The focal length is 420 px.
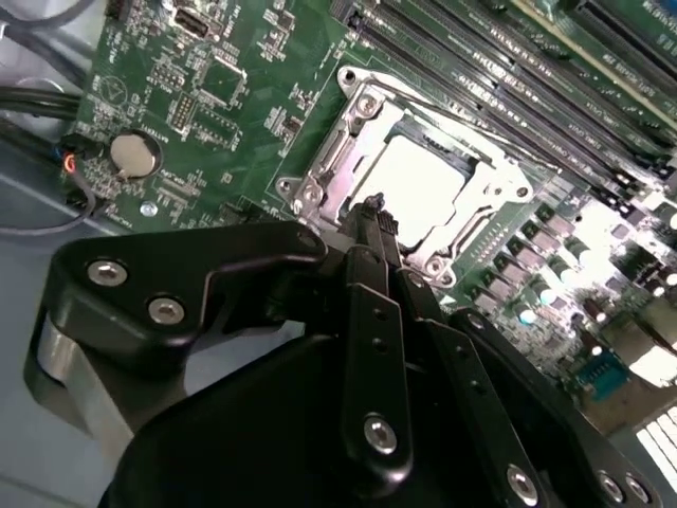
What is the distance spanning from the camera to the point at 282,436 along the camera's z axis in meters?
0.066

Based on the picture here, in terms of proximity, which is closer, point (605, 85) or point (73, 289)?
point (73, 289)

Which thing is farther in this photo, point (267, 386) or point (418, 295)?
point (418, 295)

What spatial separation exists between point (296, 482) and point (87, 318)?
0.140ft

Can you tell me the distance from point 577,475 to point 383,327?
0.151 ft

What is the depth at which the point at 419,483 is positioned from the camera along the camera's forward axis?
0.066 metres

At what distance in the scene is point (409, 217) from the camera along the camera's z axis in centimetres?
19.3

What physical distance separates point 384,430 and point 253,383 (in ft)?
0.078

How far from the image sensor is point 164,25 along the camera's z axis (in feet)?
0.554

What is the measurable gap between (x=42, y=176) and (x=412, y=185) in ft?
0.597

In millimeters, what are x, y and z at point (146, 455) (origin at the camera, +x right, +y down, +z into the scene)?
(-25, 27, 54)

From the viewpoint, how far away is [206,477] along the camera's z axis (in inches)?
2.17

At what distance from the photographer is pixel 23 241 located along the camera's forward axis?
0.173m

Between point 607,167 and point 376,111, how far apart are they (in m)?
0.106

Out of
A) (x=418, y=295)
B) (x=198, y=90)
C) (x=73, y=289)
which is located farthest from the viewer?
(x=198, y=90)

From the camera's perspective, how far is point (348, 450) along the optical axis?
6.0 centimetres

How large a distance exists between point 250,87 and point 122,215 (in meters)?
0.093

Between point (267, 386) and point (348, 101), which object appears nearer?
point (267, 386)

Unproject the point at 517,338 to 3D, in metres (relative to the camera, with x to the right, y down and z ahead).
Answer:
(0.100, 0.048, 0.230)

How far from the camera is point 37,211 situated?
7.59 inches

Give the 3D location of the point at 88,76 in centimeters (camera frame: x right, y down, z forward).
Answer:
(-10.8, -7.5, 17.9)

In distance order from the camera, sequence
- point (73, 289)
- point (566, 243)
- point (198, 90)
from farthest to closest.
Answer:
point (566, 243) > point (198, 90) > point (73, 289)

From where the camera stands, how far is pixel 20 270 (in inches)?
6.42
